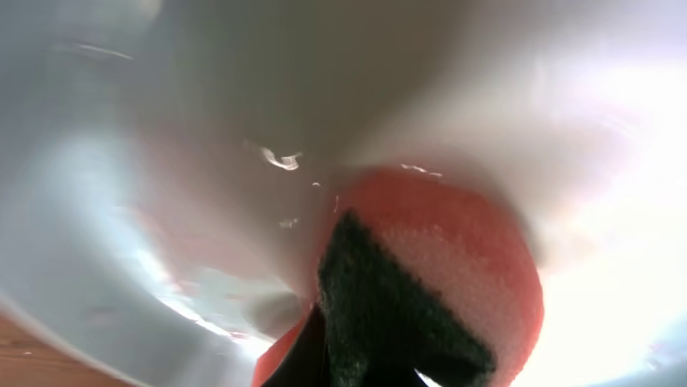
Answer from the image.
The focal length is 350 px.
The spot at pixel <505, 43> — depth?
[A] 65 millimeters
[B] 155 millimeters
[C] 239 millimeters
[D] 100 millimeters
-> A
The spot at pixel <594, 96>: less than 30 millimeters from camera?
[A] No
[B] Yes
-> A
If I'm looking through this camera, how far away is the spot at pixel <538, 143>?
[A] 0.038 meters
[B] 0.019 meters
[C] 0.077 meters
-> C
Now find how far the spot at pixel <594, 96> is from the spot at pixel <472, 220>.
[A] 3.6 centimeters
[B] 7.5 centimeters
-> A
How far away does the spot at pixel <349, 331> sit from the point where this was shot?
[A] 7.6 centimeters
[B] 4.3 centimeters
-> A
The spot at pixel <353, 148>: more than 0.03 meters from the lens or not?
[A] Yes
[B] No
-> A
